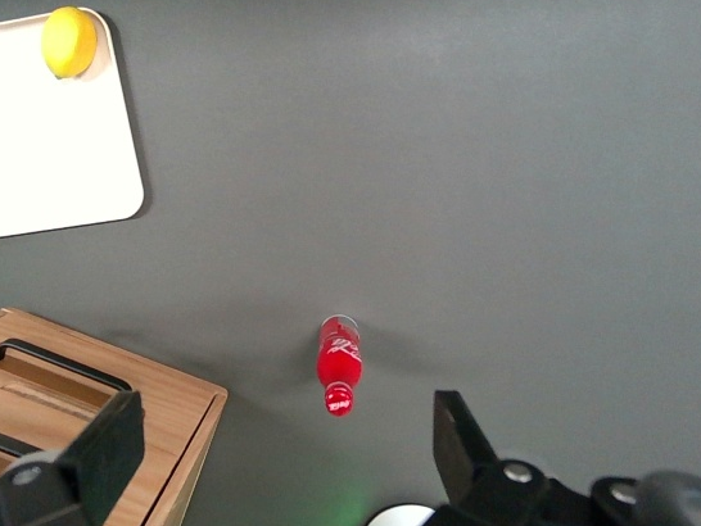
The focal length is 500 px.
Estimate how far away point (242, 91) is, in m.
0.622
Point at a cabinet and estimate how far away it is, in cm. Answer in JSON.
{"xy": [39, 422], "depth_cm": 50.1}
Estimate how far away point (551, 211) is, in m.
0.625
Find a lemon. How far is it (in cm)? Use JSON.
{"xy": [69, 41], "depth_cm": 57.8}
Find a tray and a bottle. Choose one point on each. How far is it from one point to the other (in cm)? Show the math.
Tray: at (90, 198), depth ≈ 65.4 cm
Bottle: at (338, 367), depth ≈ 54.3 cm
Offset in the image plane ≈ 37.7 cm
Depth offset = 65.4 − 54.3 = 11.1 cm
Distance = √(offset in the image plane² + depth offset²) = √(37.7² + 11.1²) = 39.3 cm
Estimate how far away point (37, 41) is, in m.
0.625
